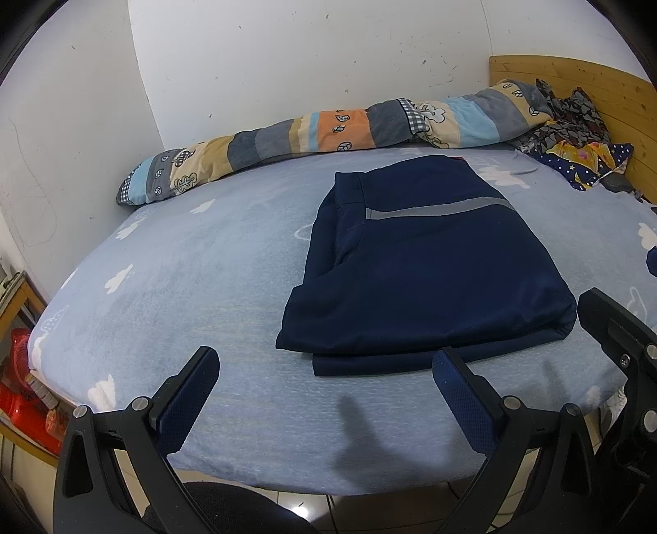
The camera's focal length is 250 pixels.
Depth of the bed at column 197, row 263 from the viewer in millimeters? Tell me briefly.
=> Roughly 371 mm from the viewpoint.
Depth of the spot at column 348, row 162 from the viewer in millimeters? Tell me briefly.
=> Roughly 620 mm from the viewpoint.
Depth of the spot at column 256, row 450 from the viewer in millimeters? Tell me briefly.
=> Roughly 154 mm from the viewpoint.
Depth of the spot at column 350, row 78 from the viewer in millimeters? Tell me briefly.
=> Roughly 949 mm from the viewpoint.
Depth of the spot at column 263, row 255 from the viewer in millimeters? Tell me briefly.
=> Roughly 348 mm from the viewpoint.
